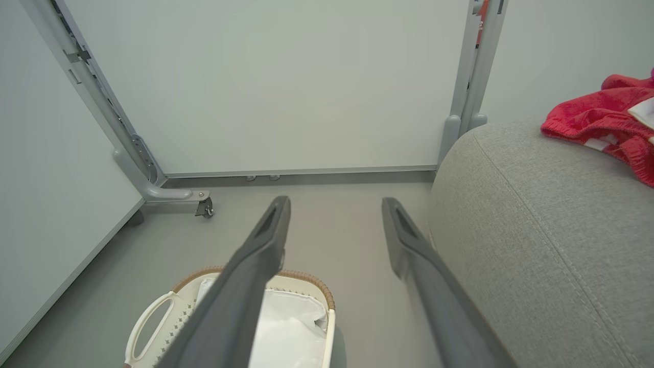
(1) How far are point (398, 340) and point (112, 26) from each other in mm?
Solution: Around 984 millimeters
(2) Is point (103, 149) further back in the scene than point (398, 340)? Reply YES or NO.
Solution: YES
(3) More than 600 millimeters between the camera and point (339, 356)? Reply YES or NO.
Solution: NO
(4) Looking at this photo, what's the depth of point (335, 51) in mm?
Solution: Around 607 millimeters
